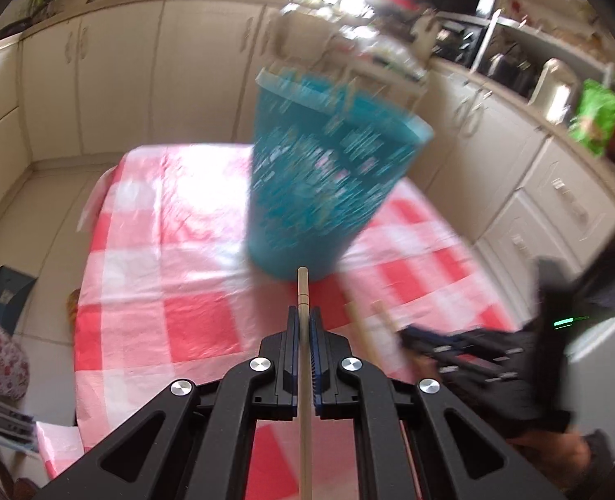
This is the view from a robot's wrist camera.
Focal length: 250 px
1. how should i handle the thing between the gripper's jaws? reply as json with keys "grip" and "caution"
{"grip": "pinch it lightly but firmly so it doesn't slip or twist", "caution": "it's thin, so avoid bending it or knocking its tip into things"}
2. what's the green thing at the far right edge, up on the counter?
it's a shiny bright green bag or packet.
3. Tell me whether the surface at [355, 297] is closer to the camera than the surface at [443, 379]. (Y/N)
N.
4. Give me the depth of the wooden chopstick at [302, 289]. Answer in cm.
13.8 cm.
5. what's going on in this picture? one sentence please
a gripper holds a thin wooden stick over a table with a red and white checkered cloth, with a teal basket on it and kitchen cabinets behind.
